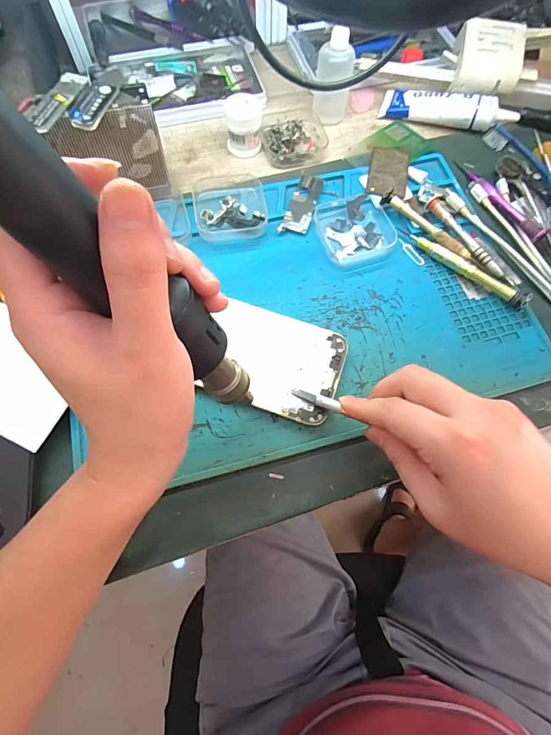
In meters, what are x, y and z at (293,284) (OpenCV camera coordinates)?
(0.015, -0.071, 0.321)

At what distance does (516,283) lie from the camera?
1.077 ft

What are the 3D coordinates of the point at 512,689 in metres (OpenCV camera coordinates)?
(0.250, 0.340, 0.393)

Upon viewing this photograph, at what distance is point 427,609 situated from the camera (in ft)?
1.566

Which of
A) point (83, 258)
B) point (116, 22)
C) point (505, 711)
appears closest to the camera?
point (83, 258)

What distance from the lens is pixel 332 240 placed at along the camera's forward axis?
336 millimetres

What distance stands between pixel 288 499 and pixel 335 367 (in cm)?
10.3

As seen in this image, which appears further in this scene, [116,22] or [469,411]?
[116,22]

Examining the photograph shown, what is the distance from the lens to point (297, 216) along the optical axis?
0.342 m

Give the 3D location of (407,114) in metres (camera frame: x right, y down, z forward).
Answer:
(0.138, -0.266, 0.394)

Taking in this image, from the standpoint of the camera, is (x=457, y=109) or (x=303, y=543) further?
(x=303, y=543)

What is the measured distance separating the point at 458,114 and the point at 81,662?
1.190 meters

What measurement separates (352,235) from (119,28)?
397 millimetres

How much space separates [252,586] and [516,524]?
12.63 inches

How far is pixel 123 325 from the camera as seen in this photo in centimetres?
13.9

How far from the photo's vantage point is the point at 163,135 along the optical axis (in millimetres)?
385

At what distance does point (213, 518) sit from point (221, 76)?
45.0 centimetres

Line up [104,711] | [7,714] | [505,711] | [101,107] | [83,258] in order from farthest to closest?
[104,711] → [505,711] → [101,107] → [7,714] → [83,258]

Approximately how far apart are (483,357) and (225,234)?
9.48 inches

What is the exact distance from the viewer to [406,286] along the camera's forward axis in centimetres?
32.3

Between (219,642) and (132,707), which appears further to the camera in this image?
(132,707)

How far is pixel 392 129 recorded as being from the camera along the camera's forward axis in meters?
0.385

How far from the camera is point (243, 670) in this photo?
38.6 centimetres
